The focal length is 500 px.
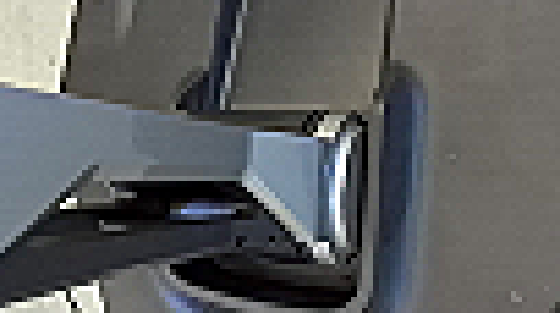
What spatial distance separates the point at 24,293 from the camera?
0.624 ft

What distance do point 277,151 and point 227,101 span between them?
0.778ft

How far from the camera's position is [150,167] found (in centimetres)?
22.2

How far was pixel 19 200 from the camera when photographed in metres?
0.171

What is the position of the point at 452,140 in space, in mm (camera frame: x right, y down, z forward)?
(137, -13, 390)

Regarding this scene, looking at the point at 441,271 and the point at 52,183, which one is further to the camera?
the point at 441,271

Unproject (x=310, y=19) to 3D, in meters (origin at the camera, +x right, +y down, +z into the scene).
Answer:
(0.032, -0.143, 0.516)

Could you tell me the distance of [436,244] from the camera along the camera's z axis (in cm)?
37.9

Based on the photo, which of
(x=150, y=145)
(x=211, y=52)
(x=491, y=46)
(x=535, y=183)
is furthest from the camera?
(x=211, y=52)

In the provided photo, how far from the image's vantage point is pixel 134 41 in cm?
57.8

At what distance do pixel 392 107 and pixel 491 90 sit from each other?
0.260 ft

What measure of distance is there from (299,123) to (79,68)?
366mm

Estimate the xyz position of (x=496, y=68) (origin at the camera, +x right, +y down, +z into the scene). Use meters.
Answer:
(0.172, -0.070, 0.390)

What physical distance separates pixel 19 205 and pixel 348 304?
0.888 feet

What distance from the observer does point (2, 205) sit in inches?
6.54

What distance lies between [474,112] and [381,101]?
76 millimetres

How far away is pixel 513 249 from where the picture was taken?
360mm

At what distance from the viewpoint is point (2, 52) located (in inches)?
43.47

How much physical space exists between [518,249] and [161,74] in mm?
393

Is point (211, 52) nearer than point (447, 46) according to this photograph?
No

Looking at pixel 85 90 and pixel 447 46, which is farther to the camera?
pixel 85 90

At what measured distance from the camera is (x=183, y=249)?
26.5 centimetres

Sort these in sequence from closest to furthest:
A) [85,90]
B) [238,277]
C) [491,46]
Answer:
1. [491,46]
2. [238,277]
3. [85,90]
